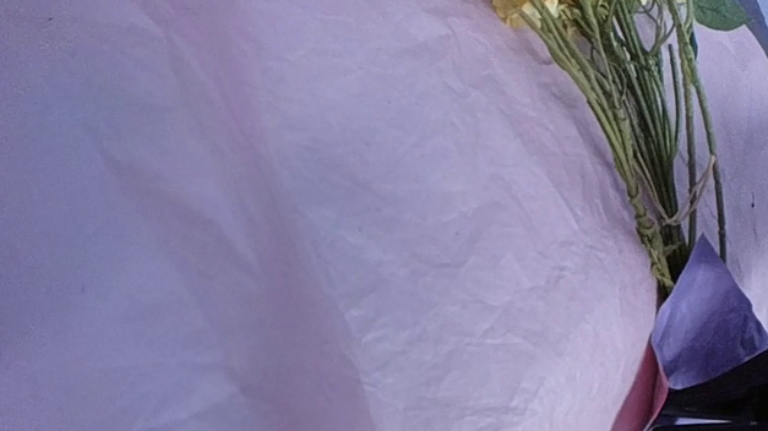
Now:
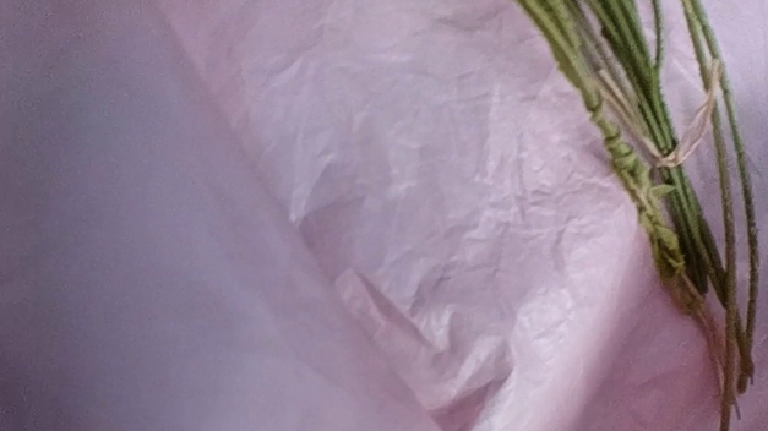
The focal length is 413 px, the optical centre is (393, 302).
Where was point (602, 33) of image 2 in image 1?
[631, 153]
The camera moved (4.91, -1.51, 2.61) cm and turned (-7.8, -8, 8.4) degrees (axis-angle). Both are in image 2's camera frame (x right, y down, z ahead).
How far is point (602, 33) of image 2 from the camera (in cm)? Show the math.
Match in image 1: (631, 153)
Lens distortion: too large to triangulate
Depth by eye ~ 11.3 cm
